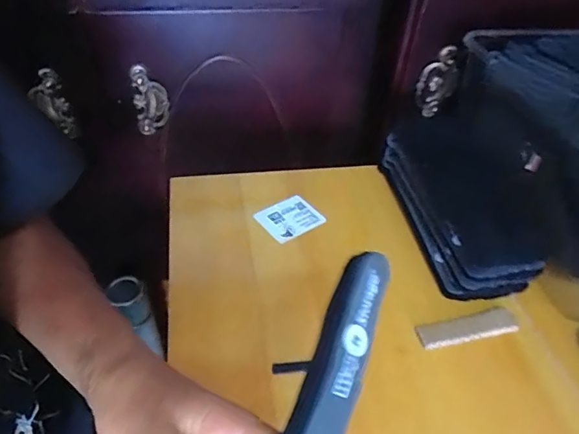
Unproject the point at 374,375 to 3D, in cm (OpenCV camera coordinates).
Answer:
(6.3, 11.7, 34.8)

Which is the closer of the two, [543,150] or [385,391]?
[385,391]

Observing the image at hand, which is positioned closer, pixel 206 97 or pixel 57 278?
pixel 57 278

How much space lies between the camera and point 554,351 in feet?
1.25

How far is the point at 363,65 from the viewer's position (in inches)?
23.43

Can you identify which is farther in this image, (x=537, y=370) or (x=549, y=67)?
(x=549, y=67)

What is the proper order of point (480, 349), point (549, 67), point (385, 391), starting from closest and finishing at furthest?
point (385, 391) < point (480, 349) < point (549, 67)

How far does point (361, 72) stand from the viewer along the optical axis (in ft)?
1.98

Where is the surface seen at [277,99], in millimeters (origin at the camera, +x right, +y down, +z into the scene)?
(-16, -154, 614)

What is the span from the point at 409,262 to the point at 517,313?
99 millimetres

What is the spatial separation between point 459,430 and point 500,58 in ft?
1.12

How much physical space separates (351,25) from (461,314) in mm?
348

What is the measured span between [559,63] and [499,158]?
0.10m

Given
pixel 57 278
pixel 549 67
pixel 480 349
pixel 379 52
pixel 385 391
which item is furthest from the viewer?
pixel 379 52

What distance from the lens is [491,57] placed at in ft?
1.53

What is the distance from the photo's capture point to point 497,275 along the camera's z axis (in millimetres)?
382

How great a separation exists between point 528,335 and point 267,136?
382 millimetres

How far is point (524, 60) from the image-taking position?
1.439ft

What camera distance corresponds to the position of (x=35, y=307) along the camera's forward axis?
0.29 meters

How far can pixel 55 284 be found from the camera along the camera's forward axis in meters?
0.29

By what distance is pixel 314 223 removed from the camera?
18.97 inches

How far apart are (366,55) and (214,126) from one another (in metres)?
0.21

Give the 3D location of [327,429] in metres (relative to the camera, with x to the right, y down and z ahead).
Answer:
(0.015, 0.084, 0.187)
